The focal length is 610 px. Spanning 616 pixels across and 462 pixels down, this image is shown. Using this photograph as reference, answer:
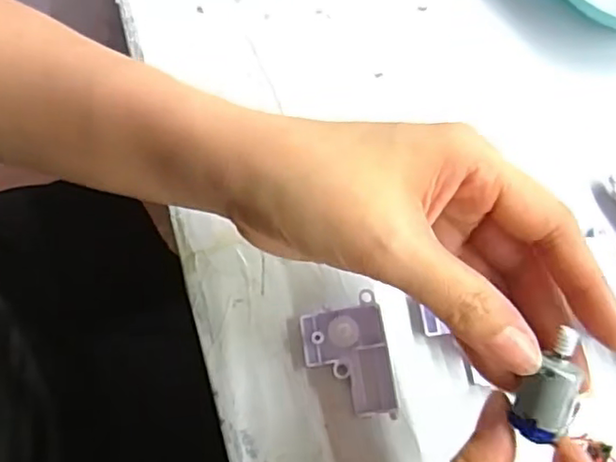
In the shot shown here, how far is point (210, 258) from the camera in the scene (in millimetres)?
288

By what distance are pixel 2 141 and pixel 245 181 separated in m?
0.133

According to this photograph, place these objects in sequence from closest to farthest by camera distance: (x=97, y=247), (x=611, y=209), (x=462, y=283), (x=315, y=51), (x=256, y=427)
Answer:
(x=462, y=283), (x=256, y=427), (x=611, y=209), (x=315, y=51), (x=97, y=247)

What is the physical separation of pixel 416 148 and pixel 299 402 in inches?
5.12

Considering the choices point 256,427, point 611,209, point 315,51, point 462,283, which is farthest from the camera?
point 315,51

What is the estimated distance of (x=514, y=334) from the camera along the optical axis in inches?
7.79

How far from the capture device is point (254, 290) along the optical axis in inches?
11.20

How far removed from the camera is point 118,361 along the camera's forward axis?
0.498m

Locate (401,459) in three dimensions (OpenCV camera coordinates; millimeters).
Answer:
(39, 95, 268)

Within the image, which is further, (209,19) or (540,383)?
(209,19)

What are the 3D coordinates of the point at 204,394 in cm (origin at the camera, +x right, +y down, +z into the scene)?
(-8.4, 13.2, 50.8)

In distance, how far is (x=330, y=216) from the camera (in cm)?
18.9

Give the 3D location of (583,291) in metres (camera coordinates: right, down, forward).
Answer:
(0.091, 0.020, 0.205)

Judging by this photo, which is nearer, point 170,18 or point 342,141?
point 342,141

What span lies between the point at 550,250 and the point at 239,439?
0.493 ft

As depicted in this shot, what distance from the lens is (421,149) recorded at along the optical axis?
20.0cm

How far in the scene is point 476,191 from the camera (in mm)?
203

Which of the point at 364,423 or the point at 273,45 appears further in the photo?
the point at 273,45

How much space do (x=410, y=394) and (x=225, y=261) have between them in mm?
103

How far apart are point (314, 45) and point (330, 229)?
174 millimetres

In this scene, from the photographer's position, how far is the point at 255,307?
28.3 centimetres

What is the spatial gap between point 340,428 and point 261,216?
0.378 ft

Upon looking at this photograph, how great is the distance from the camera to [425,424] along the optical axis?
10.85 inches
